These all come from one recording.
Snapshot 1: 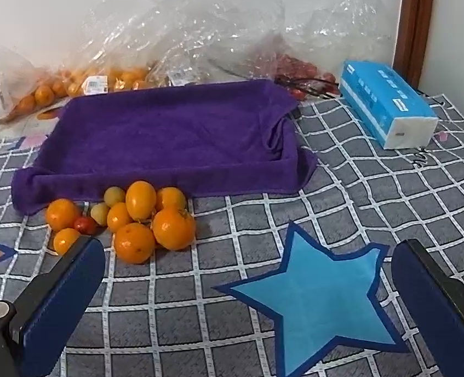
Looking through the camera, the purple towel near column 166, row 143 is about 45.8 centimeters away.
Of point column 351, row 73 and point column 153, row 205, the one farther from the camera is point column 351, row 73.
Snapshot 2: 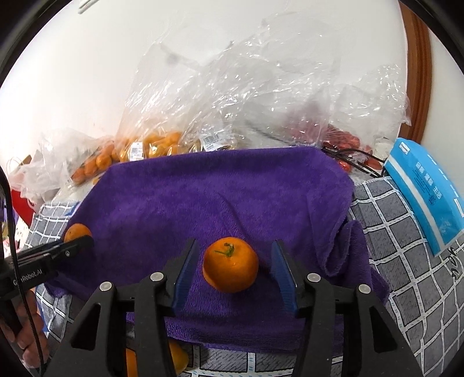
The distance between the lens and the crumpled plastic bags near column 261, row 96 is 20.1 centimeters.
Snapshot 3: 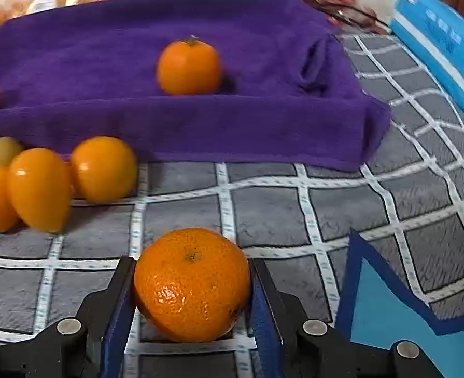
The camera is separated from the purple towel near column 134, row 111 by 15.3 centimeters.
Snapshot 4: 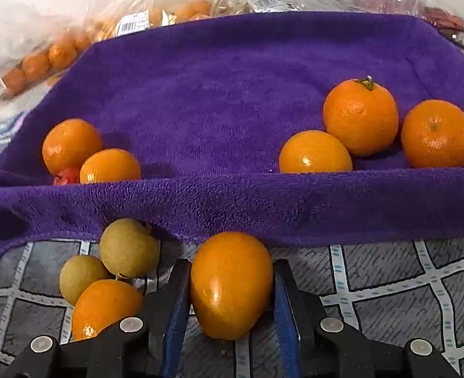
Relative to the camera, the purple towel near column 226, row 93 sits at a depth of 21.3 centimeters.
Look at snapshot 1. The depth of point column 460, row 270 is 27.4 centimeters.
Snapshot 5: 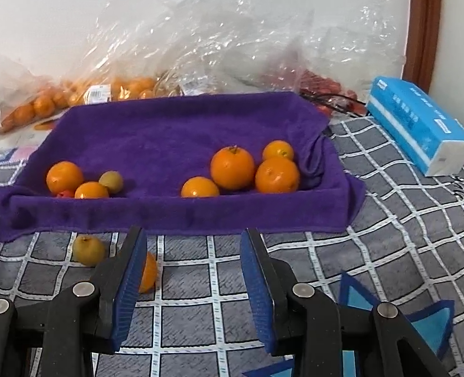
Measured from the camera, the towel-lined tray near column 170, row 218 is 23.4 centimeters away.
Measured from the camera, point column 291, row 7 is 30.1 centimeters away.
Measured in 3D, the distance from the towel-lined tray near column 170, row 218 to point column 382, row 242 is 18.3 centimeters.
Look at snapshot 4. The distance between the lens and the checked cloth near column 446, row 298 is 9.9 centimeters.
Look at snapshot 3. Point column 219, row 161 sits 17.3 centimeters from the camera.
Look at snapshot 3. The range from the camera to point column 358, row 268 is 13.5 centimeters.
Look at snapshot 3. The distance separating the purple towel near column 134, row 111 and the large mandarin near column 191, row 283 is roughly 9.6 centimeters.
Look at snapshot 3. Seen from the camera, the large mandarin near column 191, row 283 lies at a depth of 9.5 centimeters.
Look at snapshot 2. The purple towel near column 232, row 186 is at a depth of 22.2 centimeters.
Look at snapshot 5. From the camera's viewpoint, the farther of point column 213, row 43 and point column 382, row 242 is point column 213, row 43.
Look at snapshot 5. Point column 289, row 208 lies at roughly 23.6 centimeters from the camera.
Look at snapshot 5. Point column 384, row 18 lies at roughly 39.5 centimeters from the camera.
